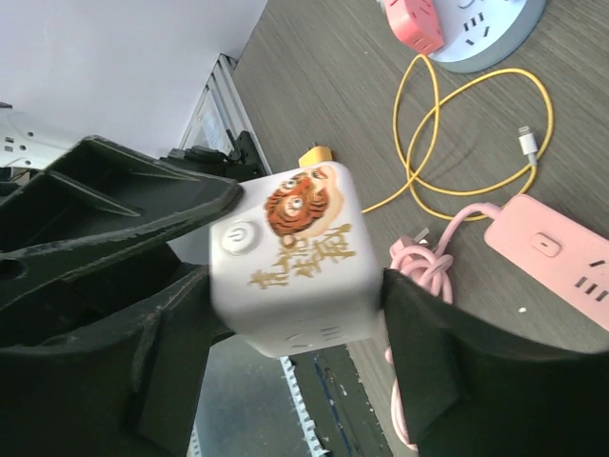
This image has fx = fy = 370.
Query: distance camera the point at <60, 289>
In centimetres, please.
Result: 16.4 centimetres.
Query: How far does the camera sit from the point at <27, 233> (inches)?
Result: 5.7 inches.
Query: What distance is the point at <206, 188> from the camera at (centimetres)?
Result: 14.1 centimetres.
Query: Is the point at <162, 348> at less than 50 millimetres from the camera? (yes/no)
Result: No.
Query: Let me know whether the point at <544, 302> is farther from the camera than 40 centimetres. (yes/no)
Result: No.
